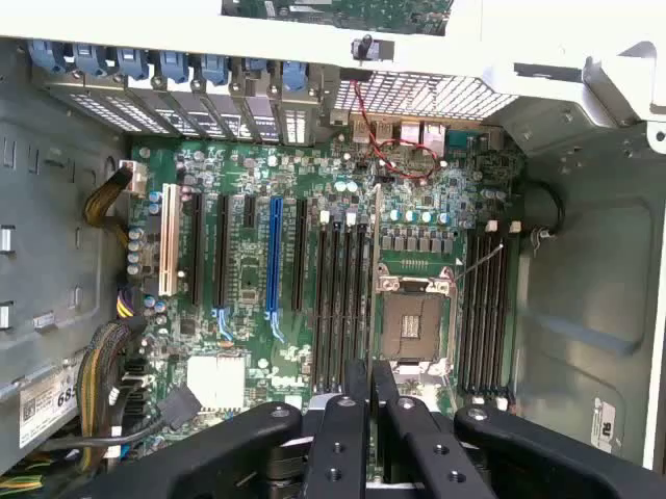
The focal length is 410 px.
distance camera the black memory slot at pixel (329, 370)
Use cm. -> 33.7
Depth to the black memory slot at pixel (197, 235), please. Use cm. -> 31.9
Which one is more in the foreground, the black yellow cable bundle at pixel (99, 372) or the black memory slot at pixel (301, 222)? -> black yellow cable bundle
